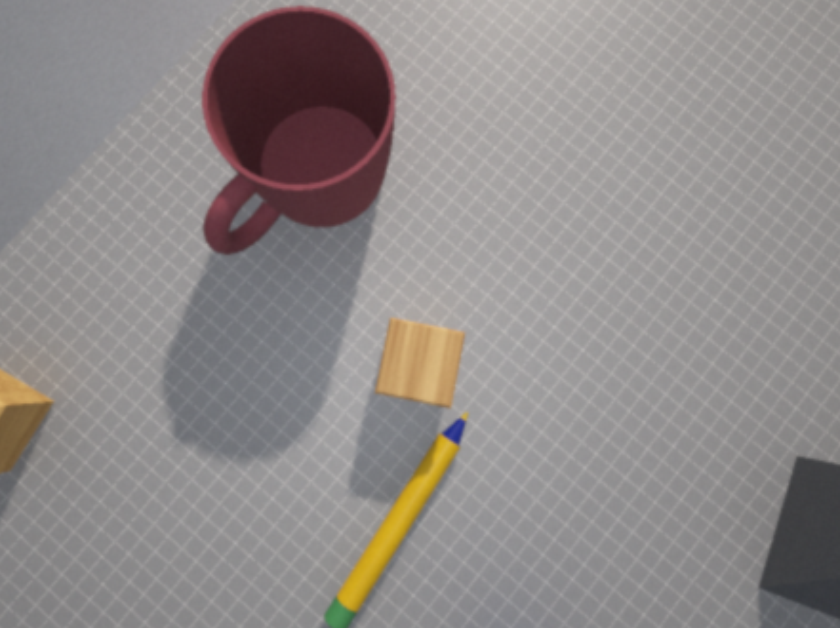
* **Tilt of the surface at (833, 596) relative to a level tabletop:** 65 deg
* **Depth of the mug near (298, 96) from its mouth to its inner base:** 69 millimetres
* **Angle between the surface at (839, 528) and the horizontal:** 90 deg
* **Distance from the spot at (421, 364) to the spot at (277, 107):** 139 millimetres
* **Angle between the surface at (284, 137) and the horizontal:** 1 deg
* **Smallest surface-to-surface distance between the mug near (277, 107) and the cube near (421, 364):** 50 millimetres
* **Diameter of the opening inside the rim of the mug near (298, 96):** 67 millimetres
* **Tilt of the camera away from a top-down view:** 6 deg
